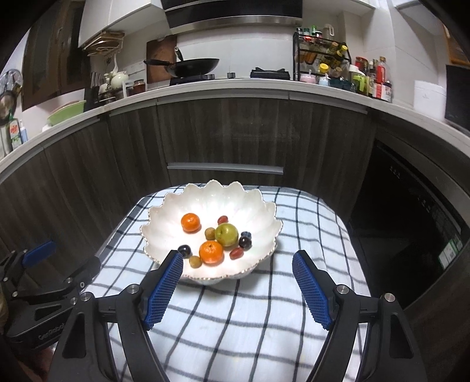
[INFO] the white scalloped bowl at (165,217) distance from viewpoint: 40.1 cm.
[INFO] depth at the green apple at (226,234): 34.8 cm.
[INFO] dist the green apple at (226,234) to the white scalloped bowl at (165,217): 16.1 cm.
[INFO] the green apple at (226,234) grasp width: 4.7 cm.
